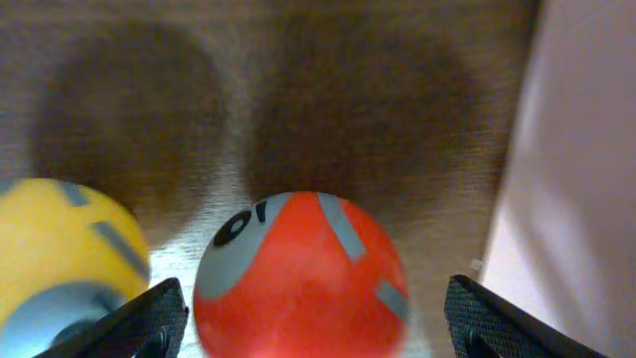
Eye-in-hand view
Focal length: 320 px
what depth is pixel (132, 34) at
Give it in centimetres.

Depth: 9.9 centimetres.

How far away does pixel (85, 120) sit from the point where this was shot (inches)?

4.3 inches from the camera.

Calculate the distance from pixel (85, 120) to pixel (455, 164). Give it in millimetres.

My estimate is 129 millimetres.

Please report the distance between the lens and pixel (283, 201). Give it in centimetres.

Pixel (283, 201) sits about 8.5 centimetres away.

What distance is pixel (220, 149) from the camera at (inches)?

Maybe 4.4 inches.

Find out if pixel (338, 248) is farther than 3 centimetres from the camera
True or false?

True

